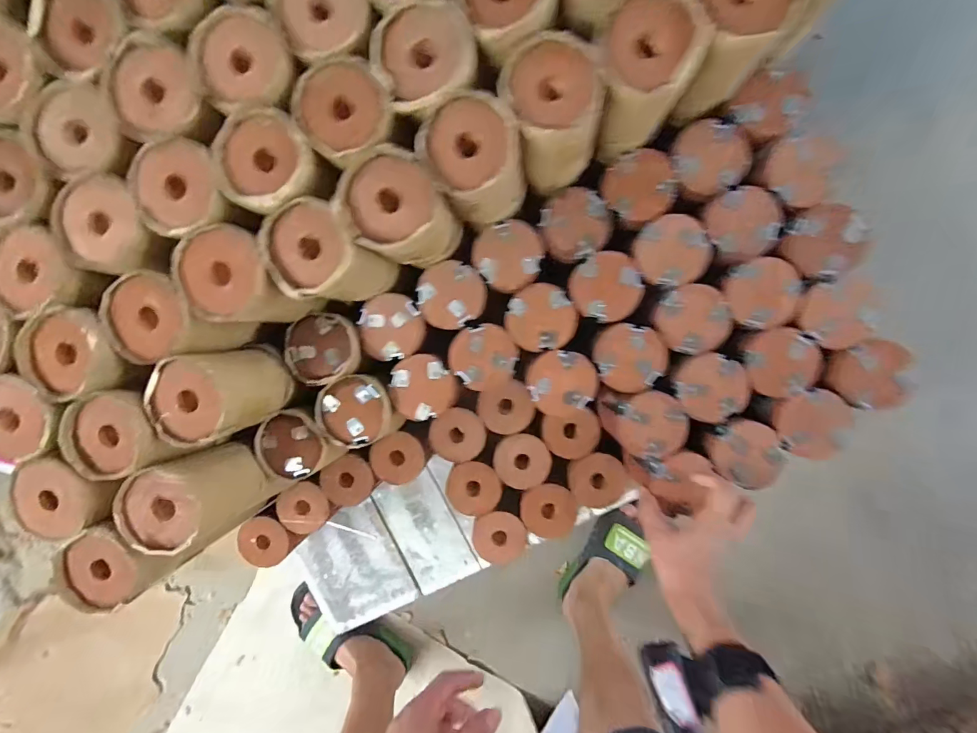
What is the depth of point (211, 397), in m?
0.418
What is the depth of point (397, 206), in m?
0.390
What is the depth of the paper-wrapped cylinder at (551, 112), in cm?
42.2
